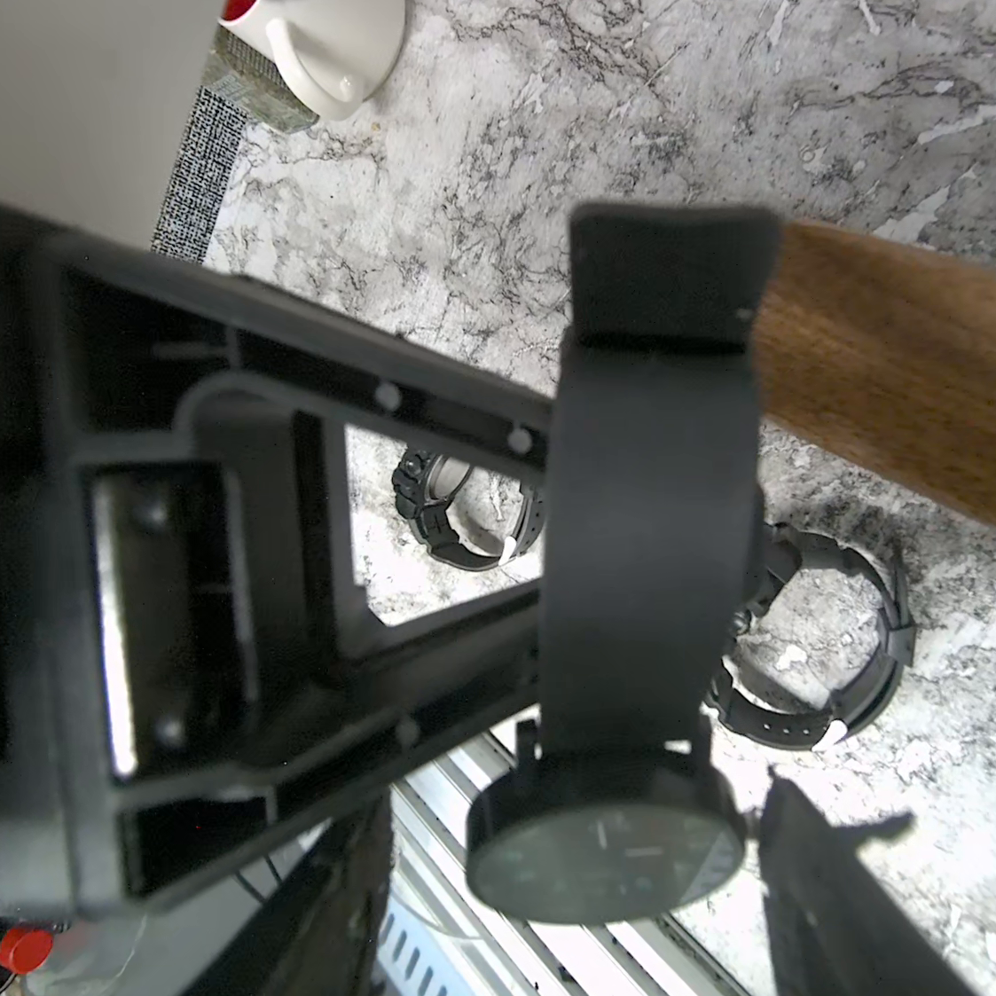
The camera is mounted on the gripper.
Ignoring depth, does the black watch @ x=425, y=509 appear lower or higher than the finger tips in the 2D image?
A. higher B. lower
A. higher
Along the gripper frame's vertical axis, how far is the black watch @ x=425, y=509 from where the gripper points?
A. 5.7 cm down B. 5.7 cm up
A. 5.7 cm down
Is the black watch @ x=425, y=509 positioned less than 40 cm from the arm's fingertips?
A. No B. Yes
B. Yes
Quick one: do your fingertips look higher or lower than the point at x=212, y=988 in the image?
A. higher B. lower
A. higher
